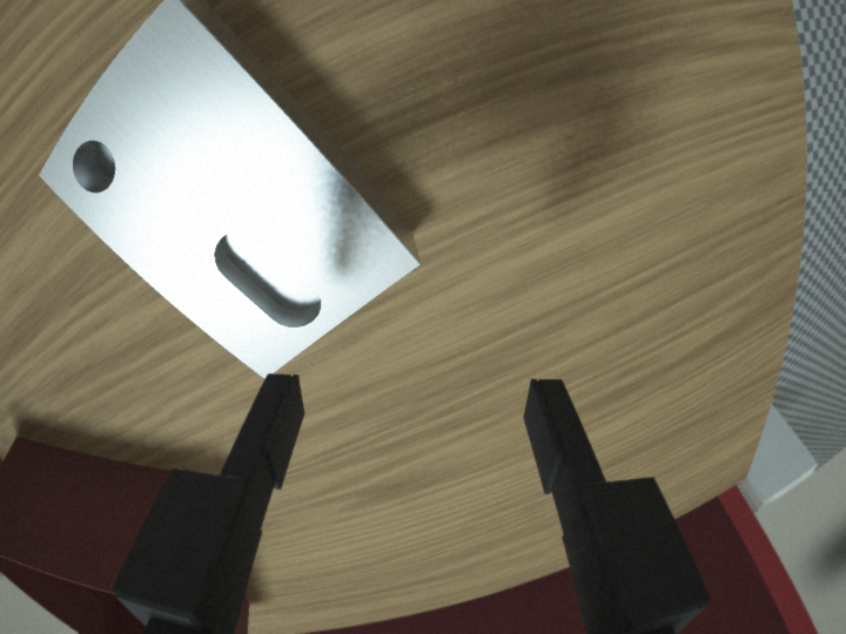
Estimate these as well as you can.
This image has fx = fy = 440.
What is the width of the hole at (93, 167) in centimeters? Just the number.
2
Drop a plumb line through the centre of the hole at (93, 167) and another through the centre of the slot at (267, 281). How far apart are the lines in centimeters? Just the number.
9
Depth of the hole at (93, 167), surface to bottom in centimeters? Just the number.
2
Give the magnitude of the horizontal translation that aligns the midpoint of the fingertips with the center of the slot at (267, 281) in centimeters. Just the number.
6
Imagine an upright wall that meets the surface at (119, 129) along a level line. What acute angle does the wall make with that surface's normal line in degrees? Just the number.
0
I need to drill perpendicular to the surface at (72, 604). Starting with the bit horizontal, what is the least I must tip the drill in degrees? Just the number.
0
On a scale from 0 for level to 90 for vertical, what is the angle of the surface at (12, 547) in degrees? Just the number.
90
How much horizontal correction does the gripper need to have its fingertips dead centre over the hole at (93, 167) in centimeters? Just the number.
14
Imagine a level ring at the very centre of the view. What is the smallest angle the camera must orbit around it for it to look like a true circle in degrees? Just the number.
35
